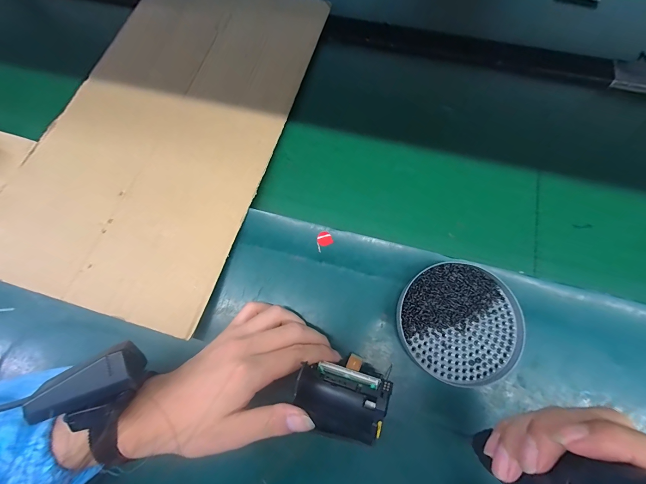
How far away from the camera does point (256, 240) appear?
0.319 m

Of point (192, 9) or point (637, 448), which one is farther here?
point (192, 9)

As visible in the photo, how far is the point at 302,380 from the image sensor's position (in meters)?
0.248

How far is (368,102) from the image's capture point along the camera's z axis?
1.262 feet

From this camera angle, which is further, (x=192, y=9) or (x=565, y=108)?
(x=192, y=9)

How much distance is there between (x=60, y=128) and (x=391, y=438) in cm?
55.3

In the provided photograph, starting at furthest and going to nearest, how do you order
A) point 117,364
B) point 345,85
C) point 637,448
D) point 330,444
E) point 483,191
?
point 345,85 → point 483,191 → point 330,444 → point 117,364 → point 637,448

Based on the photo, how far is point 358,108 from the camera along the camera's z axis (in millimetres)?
383

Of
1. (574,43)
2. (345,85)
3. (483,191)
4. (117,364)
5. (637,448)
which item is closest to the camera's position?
(637,448)

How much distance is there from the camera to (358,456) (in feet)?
0.873

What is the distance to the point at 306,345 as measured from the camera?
0.249 meters

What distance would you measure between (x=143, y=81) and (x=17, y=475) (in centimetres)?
44.6

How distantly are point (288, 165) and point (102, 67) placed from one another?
306mm

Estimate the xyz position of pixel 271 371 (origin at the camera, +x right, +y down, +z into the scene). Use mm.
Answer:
(-41, 102, 224)

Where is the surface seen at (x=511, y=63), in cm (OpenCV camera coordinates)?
(26.6, -25.2, 39.9)

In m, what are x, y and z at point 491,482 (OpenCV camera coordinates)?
(0.149, 0.213, 0.251)

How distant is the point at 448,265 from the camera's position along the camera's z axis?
0.940ft

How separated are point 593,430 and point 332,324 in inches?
7.97

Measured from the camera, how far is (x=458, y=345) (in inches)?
10.79

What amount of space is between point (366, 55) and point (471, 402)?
0.456 metres

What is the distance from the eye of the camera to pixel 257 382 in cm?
21.8

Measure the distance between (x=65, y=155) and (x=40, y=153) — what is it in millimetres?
35

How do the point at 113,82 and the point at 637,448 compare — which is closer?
the point at 637,448
